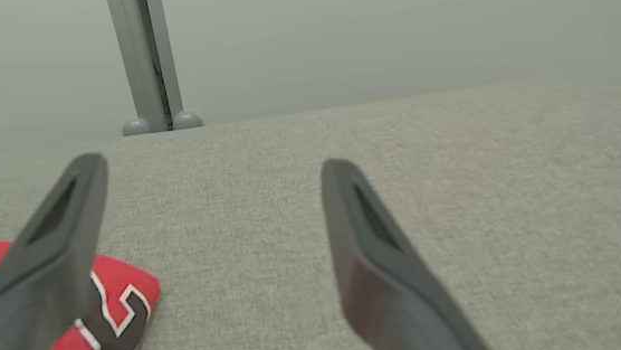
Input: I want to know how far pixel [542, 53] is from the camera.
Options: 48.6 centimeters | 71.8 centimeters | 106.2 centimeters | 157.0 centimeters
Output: 71.8 centimeters
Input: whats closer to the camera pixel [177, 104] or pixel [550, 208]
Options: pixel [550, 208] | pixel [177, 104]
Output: pixel [550, 208]
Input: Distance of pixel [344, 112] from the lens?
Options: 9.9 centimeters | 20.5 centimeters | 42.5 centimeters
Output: 42.5 centimeters
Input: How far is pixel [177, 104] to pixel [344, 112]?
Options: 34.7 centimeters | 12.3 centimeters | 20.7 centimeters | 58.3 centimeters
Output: 34.7 centimeters
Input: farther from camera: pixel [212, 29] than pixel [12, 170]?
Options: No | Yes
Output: Yes
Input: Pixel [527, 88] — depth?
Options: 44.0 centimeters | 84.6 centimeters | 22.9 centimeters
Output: 44.0 centimeters
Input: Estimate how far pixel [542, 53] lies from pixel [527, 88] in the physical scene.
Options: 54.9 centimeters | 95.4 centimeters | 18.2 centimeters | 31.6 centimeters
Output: 31.6 centimeters
